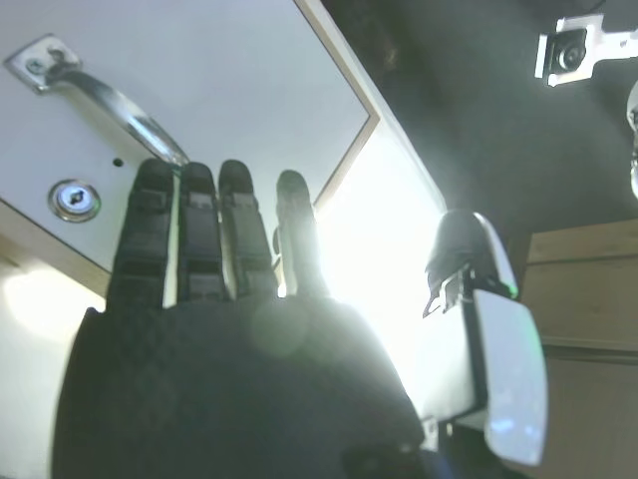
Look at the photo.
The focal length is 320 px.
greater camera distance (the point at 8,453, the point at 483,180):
point at 483,180
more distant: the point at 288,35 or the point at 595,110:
point at 595,110
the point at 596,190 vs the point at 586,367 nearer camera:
point at 596,190
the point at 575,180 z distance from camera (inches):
29.9
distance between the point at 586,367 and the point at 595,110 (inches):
55.4
